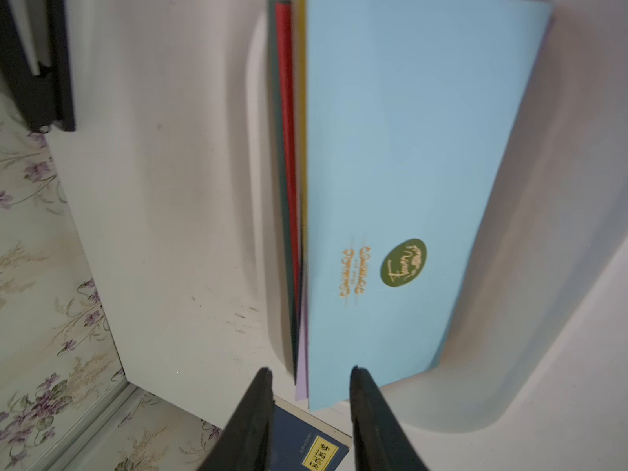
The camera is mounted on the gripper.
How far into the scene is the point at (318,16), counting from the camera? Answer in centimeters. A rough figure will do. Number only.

8

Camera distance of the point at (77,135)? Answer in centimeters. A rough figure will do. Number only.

26

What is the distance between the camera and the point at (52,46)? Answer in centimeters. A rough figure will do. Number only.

22

